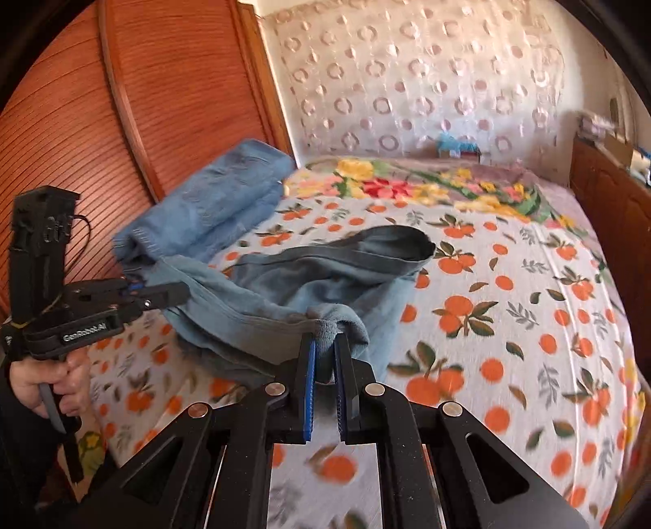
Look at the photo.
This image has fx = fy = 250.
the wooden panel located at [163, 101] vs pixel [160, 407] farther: The wooden panel located at [163, 101]
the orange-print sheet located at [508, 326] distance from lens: 178 mm
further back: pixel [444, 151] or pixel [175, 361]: Pixel [444, 151]
